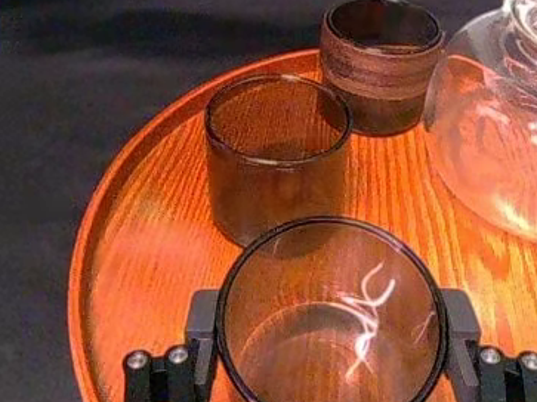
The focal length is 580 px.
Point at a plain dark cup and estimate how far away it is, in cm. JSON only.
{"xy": [278, 129], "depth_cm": 30.4}
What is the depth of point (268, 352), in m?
0.20
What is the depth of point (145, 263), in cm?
26.3
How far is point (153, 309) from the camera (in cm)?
24.5
